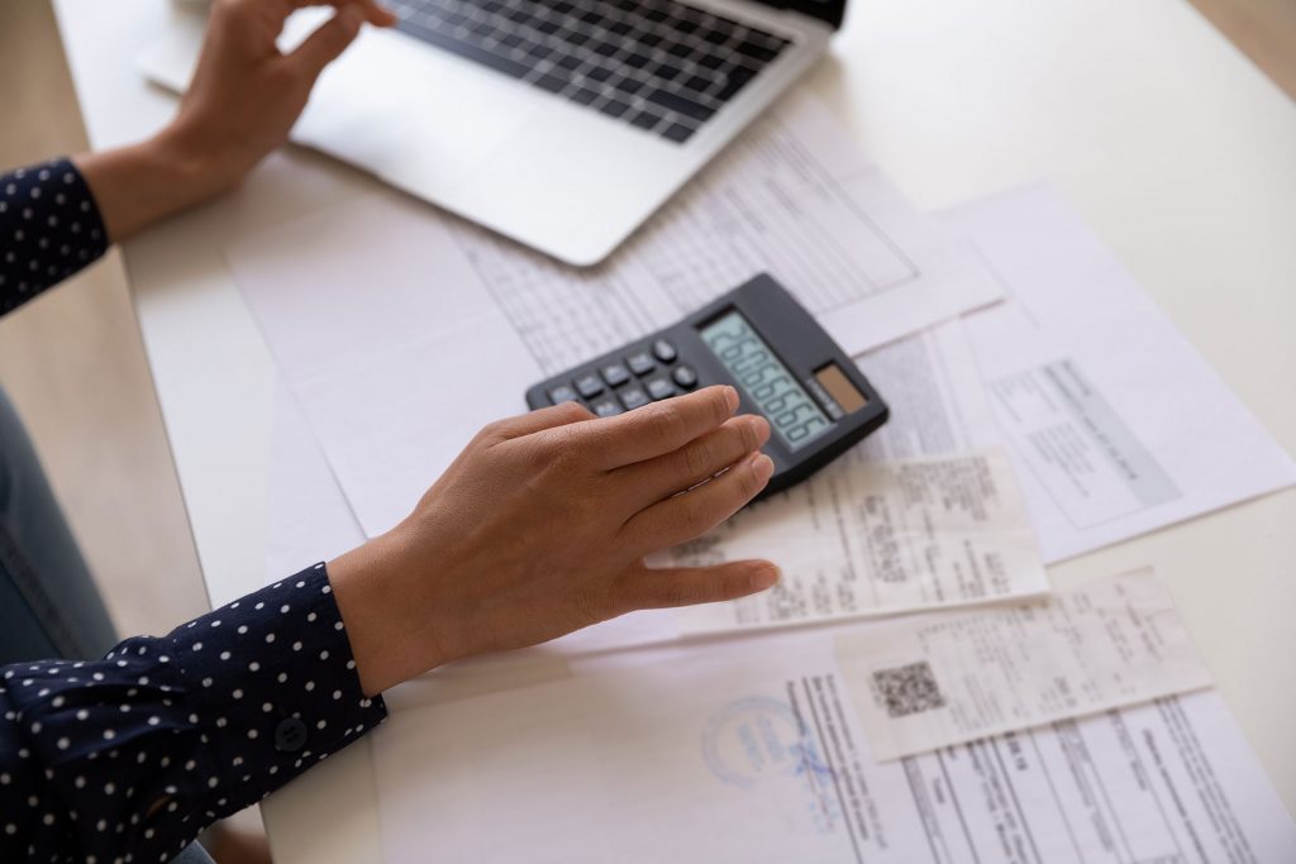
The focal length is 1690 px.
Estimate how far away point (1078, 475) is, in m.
0.593
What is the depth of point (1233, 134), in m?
0.687
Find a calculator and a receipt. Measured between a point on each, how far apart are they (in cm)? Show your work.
Calculator: pixel (747, 363), depth ≈ 61.2 cm
Receipt: pixel (875, 544), depth ≈ 57.9 cm
Offset across the image ≈ 7.6 cm
Depth offset = 61.2 - 57.9 = 3.3 cm
Distance = √(offset across the image² + depth offset²) = √(7.6² + 3.3²) = 8.3 cm
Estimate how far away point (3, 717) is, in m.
0.524
